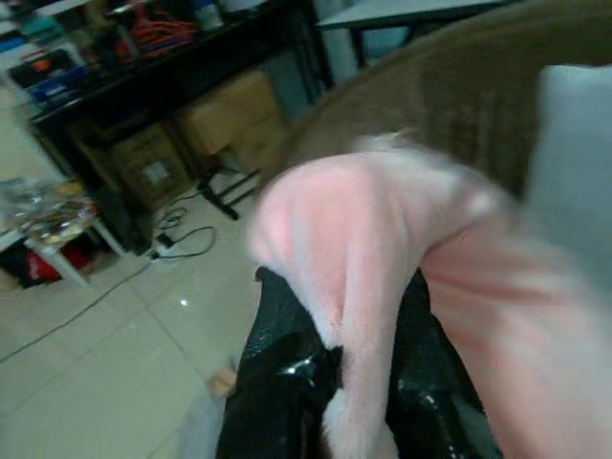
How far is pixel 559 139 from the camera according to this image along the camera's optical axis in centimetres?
40.9

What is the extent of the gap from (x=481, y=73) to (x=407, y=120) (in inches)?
4.81

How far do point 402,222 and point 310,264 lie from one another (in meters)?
0.02

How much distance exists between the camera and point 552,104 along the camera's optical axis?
1.426 ft

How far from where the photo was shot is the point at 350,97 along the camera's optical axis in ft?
2.13

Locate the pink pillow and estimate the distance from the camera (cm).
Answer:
(383, 257), 6.1 cm

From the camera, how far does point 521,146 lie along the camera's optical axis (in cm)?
54.1

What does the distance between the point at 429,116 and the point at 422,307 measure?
60.2 cm

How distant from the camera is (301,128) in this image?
66.4cm

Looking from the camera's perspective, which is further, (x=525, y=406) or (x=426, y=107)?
(x=426, y=107)

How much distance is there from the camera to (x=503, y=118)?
54.9 centimetres

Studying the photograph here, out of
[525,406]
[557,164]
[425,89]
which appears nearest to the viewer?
[525,406]

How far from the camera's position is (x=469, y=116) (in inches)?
22.75

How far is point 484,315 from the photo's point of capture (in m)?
0.11

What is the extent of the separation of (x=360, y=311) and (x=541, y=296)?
0.08m

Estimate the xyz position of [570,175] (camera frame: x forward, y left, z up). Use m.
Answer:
(0.384, -0.258, 0.051)

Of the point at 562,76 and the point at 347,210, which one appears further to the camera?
the point at 562,76

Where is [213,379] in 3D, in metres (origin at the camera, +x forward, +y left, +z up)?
(0.691, 0.170, -0.271)
